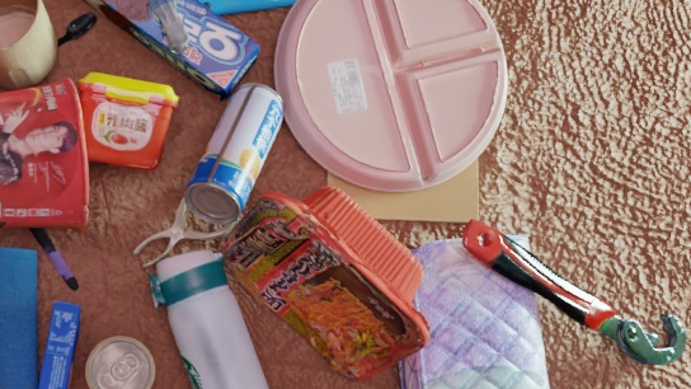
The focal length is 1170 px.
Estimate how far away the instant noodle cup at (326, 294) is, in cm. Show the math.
Opposite edges: (255, 200), (418, 350)
Real size ≈ 19.5 cm
Size in pixels = √((418 − 255)² + (350 − 200)²) = 222 px
Depth = focal length × real size / size in pixels = 1170 × 19.5 / 222 = 102.8 cm
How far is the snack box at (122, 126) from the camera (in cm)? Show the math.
Opposite edges: (80, 99), (178, 99)
Real size ≈ 9.0 cm
Size in pixels = 178 − 80 = 98 px
Depth = focal length × real size / size in pixels = 1170 × 9.0 / 98 = 107.4 cm
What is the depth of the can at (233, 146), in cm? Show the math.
Opposite edges: (267, 86), (206, 222)
Real size ≈ 13.5 cm
Size in pixels = √((267 − 206)² + (222 − 86)²) = 149 px
Depth = focal length × real size / size in pixels = 1170 × 13.5 / 149 = 106.0 cm
